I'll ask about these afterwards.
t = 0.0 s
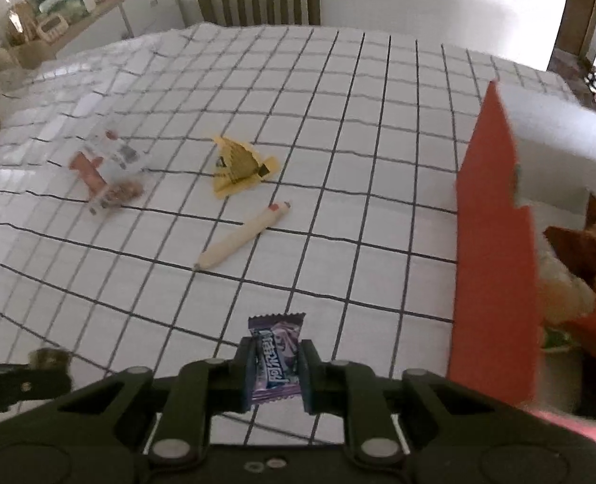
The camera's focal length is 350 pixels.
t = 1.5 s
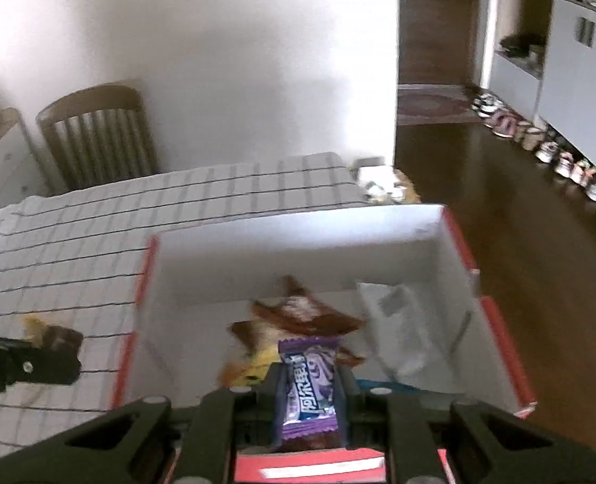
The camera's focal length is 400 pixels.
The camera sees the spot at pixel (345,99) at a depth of 1219 mm.
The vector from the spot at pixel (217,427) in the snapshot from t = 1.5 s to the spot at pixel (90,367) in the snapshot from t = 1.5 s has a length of 375 mm.
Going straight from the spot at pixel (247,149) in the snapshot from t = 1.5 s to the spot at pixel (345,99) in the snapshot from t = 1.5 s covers 366 mm.
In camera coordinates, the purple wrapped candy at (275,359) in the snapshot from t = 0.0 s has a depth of 128 mm.
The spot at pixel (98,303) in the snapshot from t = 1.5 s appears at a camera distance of 441 mm.
